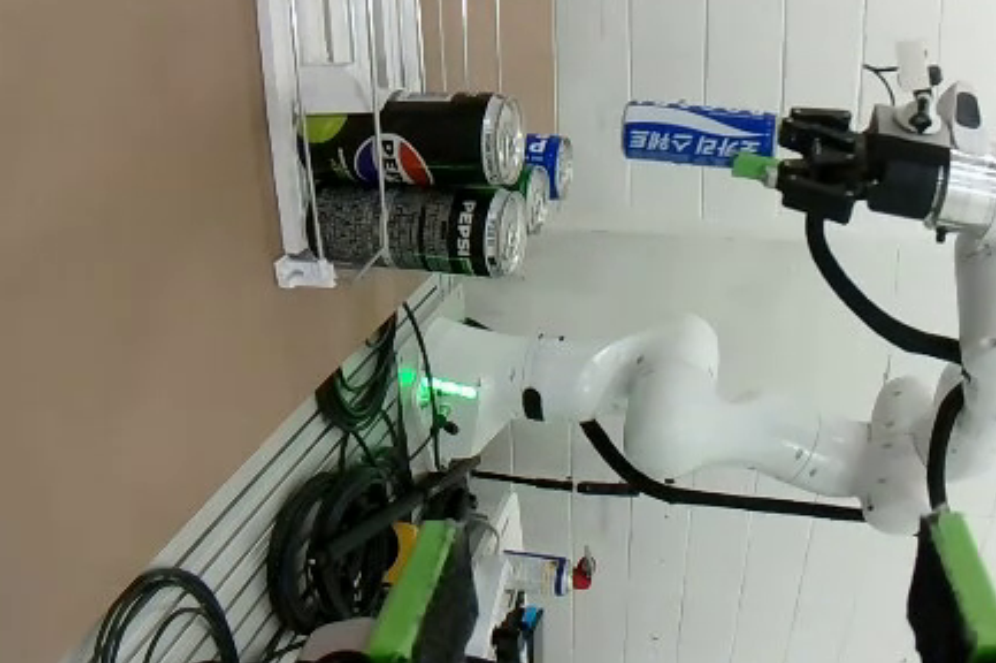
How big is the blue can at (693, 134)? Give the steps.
True size ≈ 12.9 cm
Opposite edges: (623, 128), (774, 142)
Size in pixels = sqrt((774 - 623)^2 + (142 - 128)^2) = 152 px
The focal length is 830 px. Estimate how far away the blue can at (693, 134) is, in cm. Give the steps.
Depth = focal length * true size / size in pixels = 830 * 12.9 / 152 = 70.4 cm
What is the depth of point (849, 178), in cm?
66.9
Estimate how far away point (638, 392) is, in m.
1.03
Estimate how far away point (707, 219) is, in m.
2.03
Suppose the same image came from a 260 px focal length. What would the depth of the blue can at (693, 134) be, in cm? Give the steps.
Depth = focal length * true size / size in pixels = 260 * 12.9 / 152 = 22.1 cm
